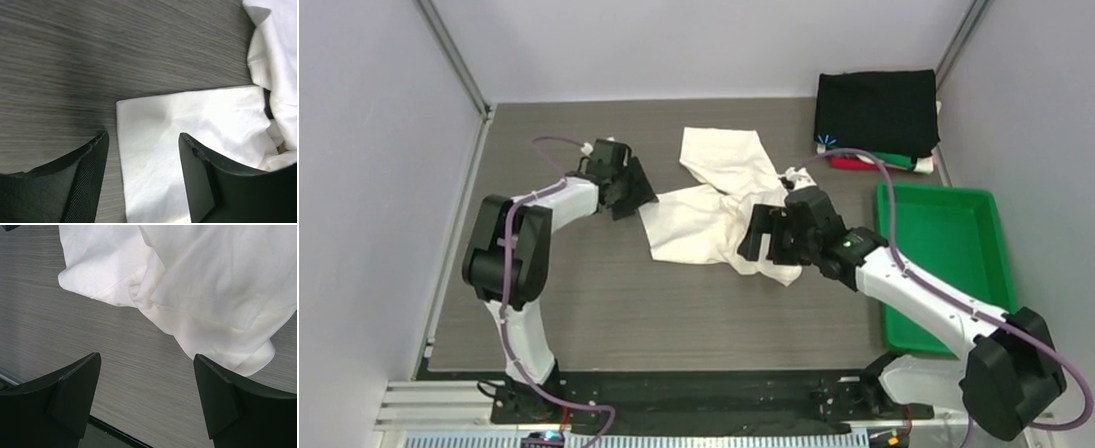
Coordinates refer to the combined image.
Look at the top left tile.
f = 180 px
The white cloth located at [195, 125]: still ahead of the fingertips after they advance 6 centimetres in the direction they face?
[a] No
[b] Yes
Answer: [a] No
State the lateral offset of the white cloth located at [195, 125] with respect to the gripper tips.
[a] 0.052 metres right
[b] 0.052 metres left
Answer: [a] 0.052 metres right
